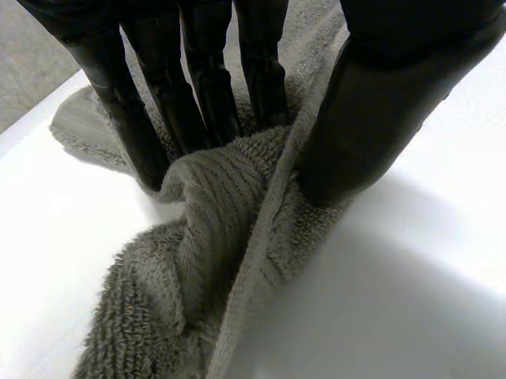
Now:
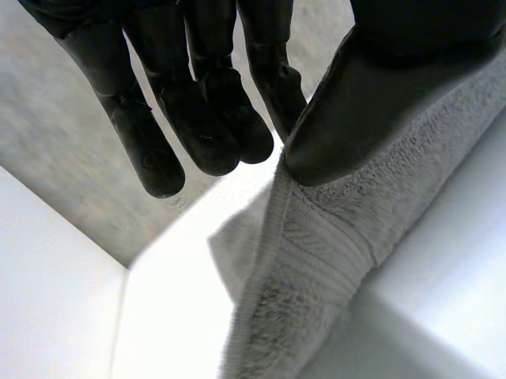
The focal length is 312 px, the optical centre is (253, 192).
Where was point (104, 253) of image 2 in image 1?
out of view
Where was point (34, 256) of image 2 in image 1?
out of view
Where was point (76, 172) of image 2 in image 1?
out of view
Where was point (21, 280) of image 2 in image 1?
out of view
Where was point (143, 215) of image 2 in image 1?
out of view
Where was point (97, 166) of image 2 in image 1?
out of view
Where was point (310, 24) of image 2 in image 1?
out of view
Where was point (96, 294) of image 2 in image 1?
out of view
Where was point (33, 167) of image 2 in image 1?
out of view
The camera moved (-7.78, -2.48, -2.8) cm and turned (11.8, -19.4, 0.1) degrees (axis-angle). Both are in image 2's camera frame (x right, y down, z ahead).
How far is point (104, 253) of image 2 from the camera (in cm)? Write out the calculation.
Match in image 1: out of view, so can't triangulate
Depth by eye ≈ 63.6 cm
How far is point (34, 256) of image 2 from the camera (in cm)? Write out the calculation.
Match in image 1: out of view, so can't triangulate
Depth by eye ≈ 46.3 cm
